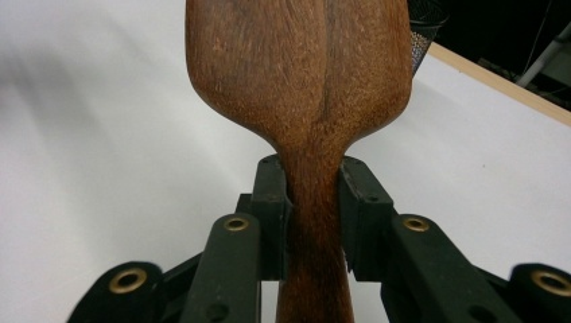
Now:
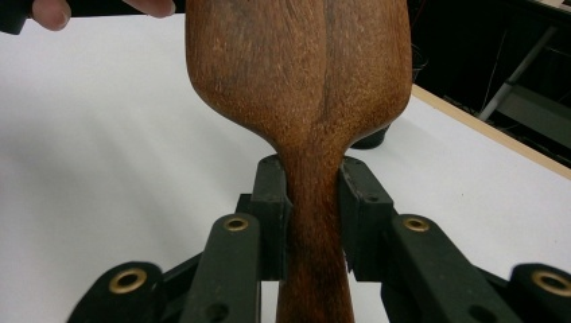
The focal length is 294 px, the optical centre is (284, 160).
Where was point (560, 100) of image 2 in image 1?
out of view
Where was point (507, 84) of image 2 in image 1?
[555, 41]
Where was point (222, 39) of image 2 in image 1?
moved
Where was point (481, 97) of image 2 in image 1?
[524, 58]
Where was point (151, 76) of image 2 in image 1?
[154, 46]
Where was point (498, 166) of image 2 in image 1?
[530, 134]
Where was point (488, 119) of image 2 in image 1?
[529, 83]
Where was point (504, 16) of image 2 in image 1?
out of view
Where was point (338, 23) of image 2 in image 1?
moved
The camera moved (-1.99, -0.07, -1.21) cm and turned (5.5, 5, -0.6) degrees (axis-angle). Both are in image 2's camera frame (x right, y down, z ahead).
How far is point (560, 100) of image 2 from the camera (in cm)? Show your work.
Same point in image 1: out of view, so can't triangulate
Depth ≈ 141.4 cm
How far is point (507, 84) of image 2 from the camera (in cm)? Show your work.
Same point in image 1: (555, 41)
Lens distortion: small
Corrected for the turn = (555, 41) rotated by (-5.5, -5, 0.6) degrees = (505, 82)
Parallax in x = 505 - 507 = -2 px, too small to triangulate
Depth ≈ 134.3 cm
